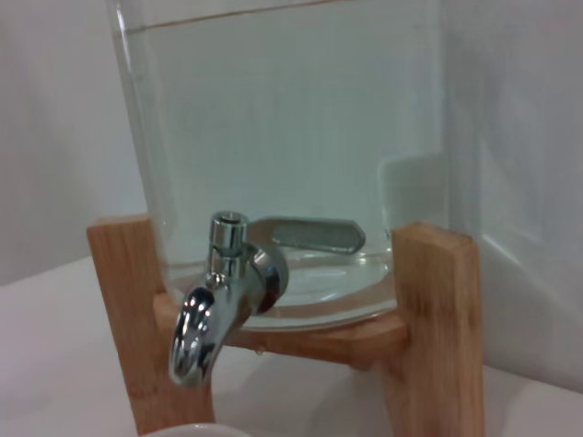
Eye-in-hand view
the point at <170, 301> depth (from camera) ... 29.1 cm
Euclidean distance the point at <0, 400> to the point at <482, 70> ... 41.1 cm
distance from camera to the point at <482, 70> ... 33.2 cm
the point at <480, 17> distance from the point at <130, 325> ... 26.3 cm
